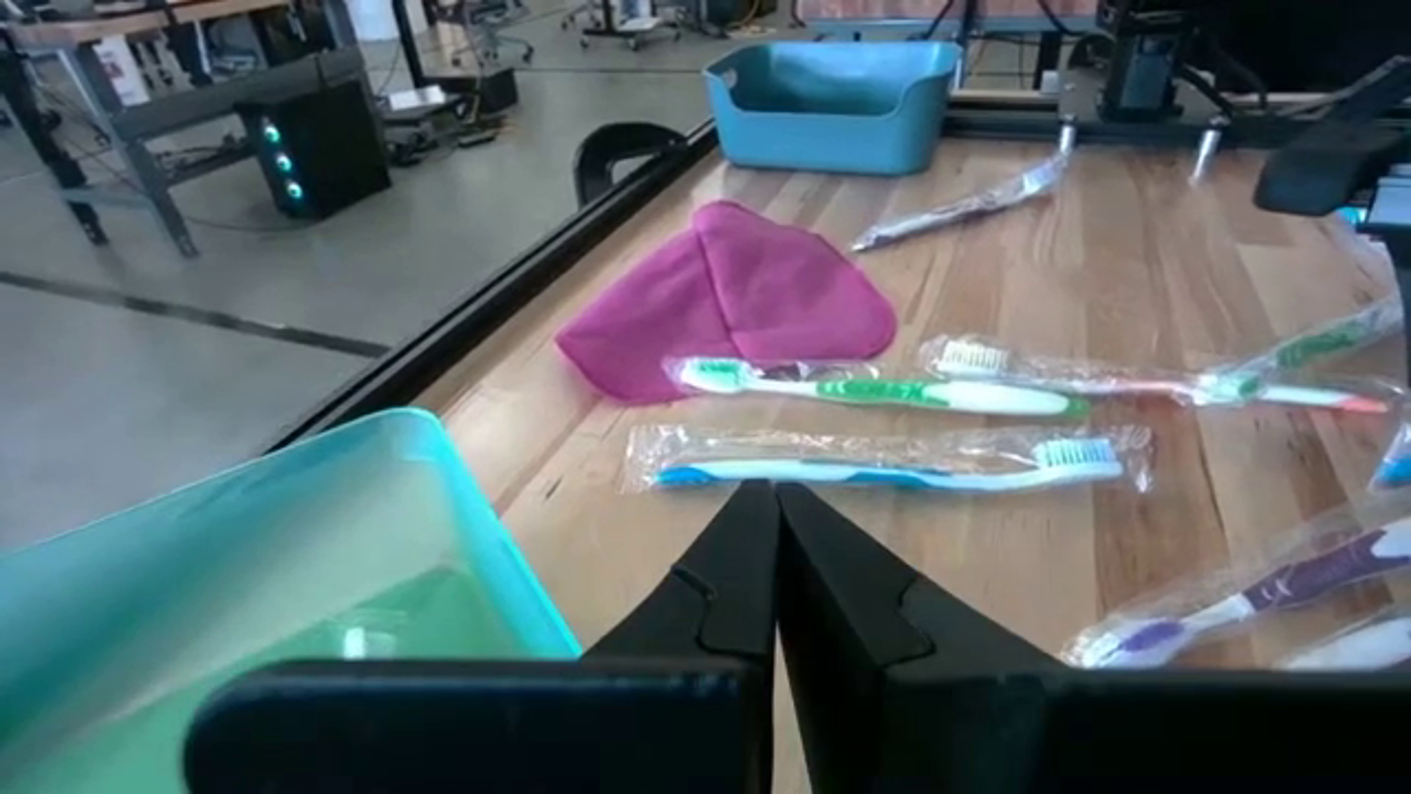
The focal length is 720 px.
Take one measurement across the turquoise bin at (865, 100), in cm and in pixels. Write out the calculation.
Real size ≈ 18.9 cm
Opposite edges: (713, 109), (944, 109)
Size in the image = 944 - 713 = 231 px
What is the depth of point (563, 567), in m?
0.269
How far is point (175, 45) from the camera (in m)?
3.134
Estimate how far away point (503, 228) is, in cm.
308.5
